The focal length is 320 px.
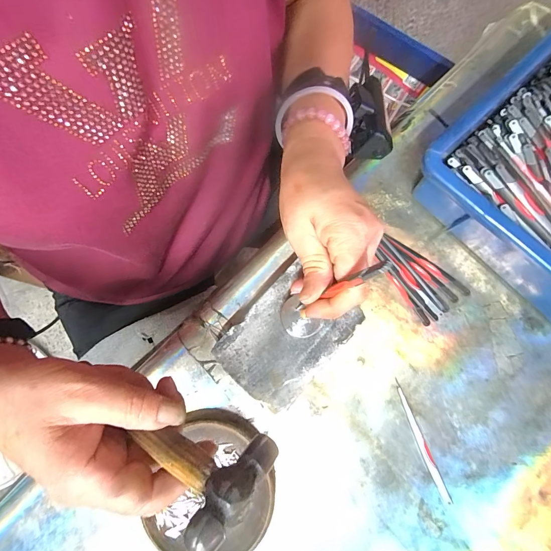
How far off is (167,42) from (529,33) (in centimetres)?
41.7

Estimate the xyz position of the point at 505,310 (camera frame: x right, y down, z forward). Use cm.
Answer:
(22.2, 3.4, 30.6)

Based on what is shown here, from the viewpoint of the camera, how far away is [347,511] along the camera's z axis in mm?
277

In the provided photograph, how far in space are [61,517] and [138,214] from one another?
0.29 m

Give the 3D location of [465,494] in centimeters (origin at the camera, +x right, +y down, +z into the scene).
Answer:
(16.7, 19.3, 27.9)

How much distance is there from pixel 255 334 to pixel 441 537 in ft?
0.78

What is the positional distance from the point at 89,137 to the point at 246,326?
0.17 meters

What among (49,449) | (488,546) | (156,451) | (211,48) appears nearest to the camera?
(49,449)

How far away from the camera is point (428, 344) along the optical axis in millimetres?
302

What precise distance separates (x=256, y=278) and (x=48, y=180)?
18.7 cm

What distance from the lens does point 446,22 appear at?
3.320 feet

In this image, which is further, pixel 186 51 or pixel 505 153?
pixel 505 153

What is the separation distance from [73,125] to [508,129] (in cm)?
35.0

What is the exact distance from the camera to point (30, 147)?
0.549ft

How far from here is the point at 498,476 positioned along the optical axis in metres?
0.28

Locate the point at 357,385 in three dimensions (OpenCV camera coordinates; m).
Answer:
(0.077, 0.103, 0.297)

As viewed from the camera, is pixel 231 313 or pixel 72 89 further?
pixel 231 313

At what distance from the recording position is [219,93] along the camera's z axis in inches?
8.62

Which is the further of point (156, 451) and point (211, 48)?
point (211, 48)

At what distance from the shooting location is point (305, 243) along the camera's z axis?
0.22 metres

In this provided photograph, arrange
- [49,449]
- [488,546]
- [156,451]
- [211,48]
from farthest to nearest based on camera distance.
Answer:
[488,546] → [211,48] → [156,451] → [49,449]

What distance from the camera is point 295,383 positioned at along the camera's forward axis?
0.26m

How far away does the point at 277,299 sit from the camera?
0.28 metres
